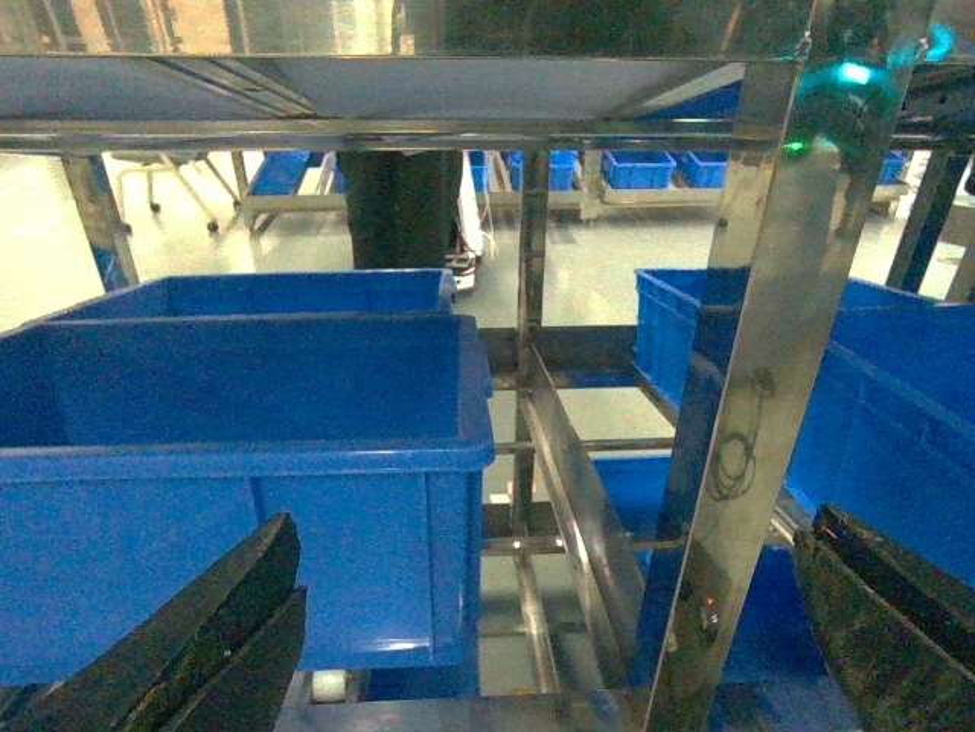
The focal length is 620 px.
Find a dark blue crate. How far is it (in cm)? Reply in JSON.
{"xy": [384, 290], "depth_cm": 94.5}
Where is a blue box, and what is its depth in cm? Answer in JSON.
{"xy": [110, 465], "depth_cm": 33.0}
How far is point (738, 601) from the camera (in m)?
0.308
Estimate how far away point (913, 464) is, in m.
0.435
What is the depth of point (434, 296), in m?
0.949
